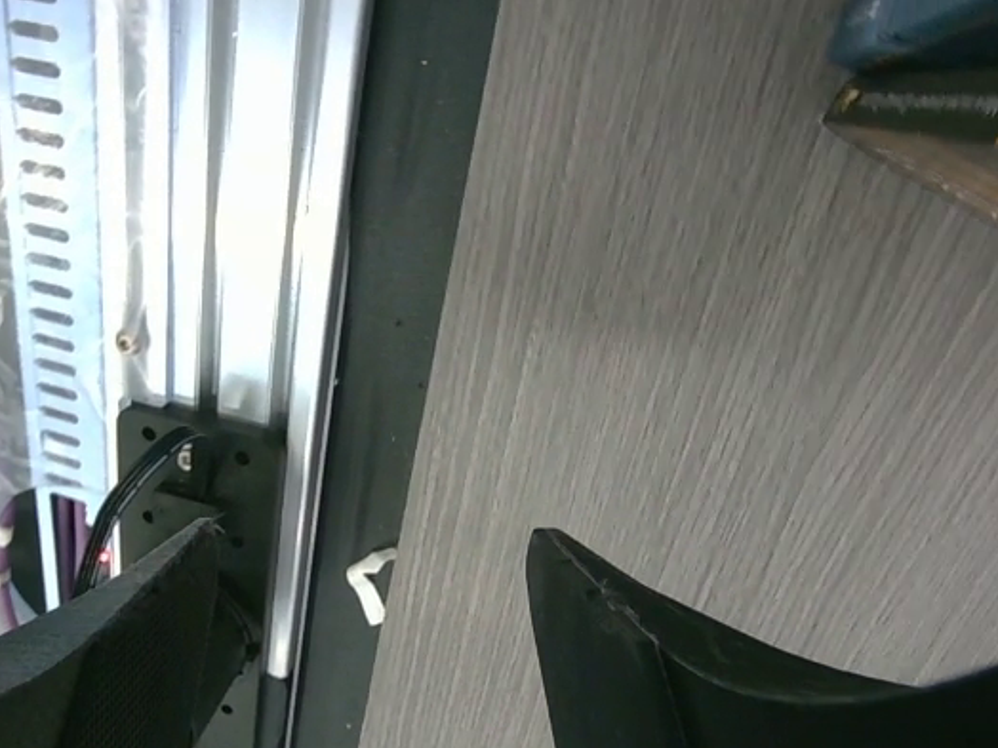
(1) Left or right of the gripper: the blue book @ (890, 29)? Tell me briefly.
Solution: Compared with the jaws, the blue book @ (890, 29) is off to the right.
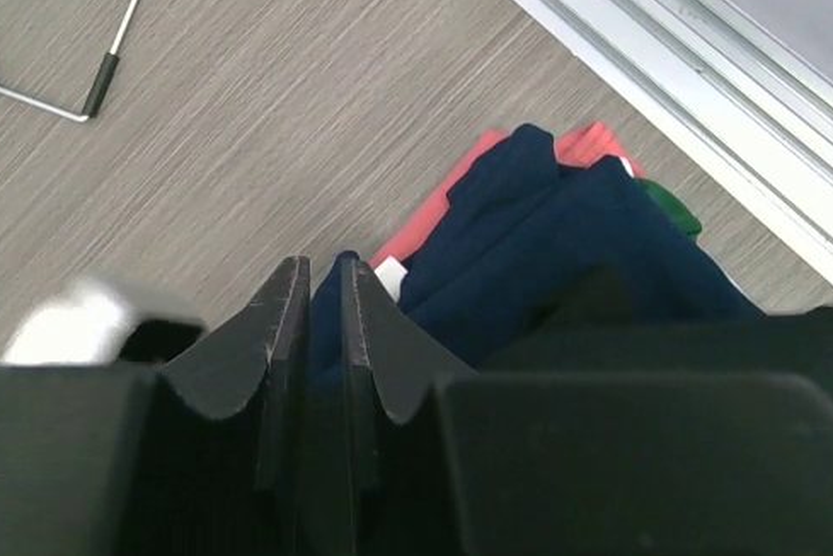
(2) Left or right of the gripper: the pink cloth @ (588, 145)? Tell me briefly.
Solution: Compared with the jaws, the pink cloth @ (588, 145) is off to the right.
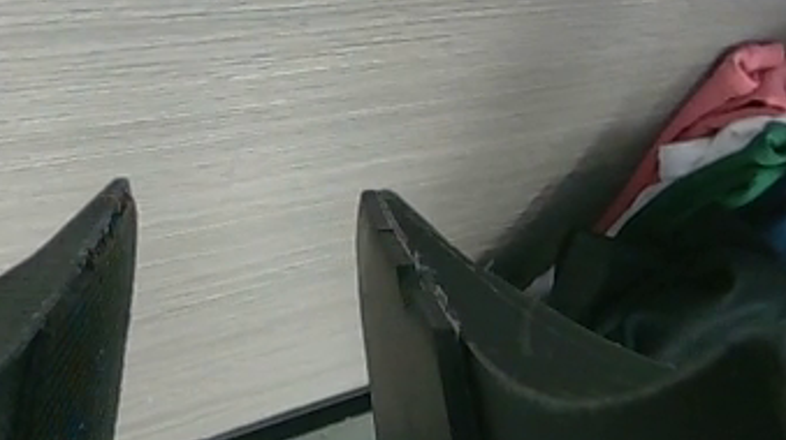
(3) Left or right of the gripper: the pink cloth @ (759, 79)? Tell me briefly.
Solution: Compared with the jaws, the pink cloth @ (759, 79) is off to the right.
